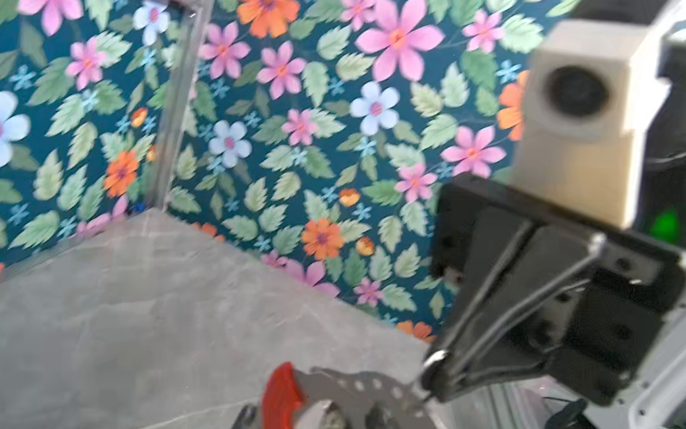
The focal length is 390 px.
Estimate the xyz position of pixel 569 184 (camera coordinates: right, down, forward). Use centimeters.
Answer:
(9.9, -1.3, 18.0)

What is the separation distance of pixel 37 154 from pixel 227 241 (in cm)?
40.0

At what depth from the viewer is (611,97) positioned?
13.1 centimetres

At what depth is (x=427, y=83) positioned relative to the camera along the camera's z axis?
695 millimetres

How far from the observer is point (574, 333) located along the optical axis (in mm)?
185

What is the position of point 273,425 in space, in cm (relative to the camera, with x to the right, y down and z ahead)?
(-1.9, 5.4, 10.7)

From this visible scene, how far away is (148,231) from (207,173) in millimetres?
173

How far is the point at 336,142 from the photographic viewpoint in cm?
75.1

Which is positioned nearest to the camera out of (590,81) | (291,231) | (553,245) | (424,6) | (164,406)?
(590,81)

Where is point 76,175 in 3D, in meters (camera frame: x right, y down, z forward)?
(-0.424, -0.059, 0.589)

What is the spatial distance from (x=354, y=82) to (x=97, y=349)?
55.7 cm

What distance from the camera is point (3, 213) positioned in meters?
0.487

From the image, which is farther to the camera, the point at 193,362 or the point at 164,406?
the point at 193,362

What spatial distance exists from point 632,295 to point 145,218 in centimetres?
75.5

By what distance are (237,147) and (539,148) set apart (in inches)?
27.02

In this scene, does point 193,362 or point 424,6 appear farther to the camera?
point 424,6

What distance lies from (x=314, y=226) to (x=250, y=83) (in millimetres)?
294

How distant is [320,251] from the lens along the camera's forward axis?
822 mm

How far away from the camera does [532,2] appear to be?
25.01 inches

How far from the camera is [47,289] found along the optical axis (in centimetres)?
49.8

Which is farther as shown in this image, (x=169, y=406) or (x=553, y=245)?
(x=169, y=406)

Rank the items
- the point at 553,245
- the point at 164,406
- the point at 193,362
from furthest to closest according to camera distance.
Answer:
the point at 193,362
the point at 164,406
the point at 553,245

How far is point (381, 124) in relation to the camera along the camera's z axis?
72.9cm
